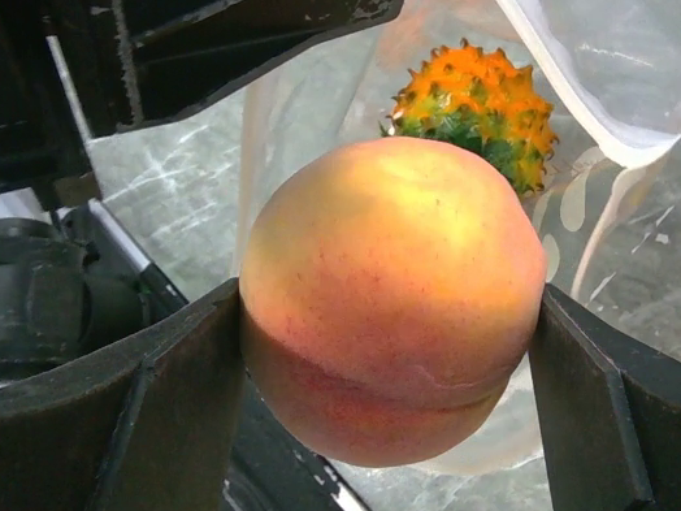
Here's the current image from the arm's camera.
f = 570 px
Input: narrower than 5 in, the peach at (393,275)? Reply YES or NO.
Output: YES
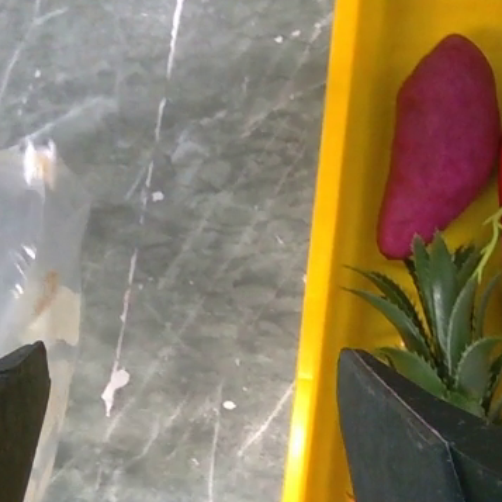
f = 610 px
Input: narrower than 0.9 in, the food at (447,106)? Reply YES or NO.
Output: NO
